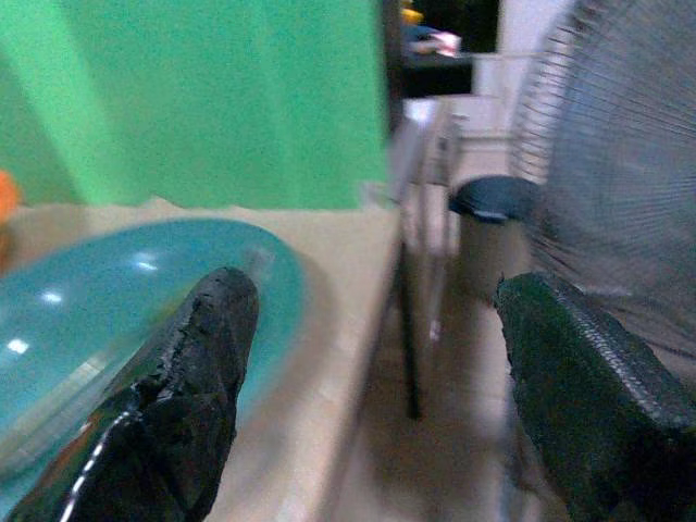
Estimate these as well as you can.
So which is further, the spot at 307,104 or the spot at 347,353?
The spot at 307,104.
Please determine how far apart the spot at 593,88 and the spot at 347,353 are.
314 mm.
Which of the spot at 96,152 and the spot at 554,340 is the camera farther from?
The spot at 96,152.
